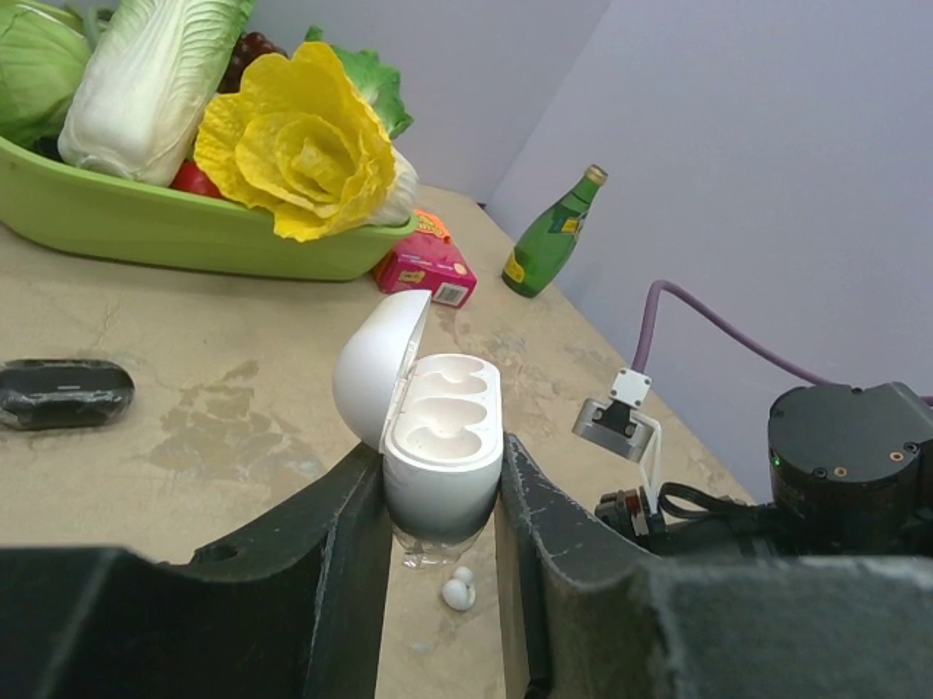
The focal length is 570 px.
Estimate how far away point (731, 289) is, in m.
0.731
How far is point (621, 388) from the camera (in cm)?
31.4
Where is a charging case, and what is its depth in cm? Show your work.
Pixel: (429, 411)
Edges: (377, 307), (484, 524)
Size in the image = √((484 − 377)² + (524 − 307)²) = 242 px
Physical size ≈ 5.0 cm
Depth = focal length × physical size / size in the image = 570 × 5.0 / 242 = 11.8 cm
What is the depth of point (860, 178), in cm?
63.1
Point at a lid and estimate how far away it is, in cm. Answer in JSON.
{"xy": [376, 357], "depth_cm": 10.8}
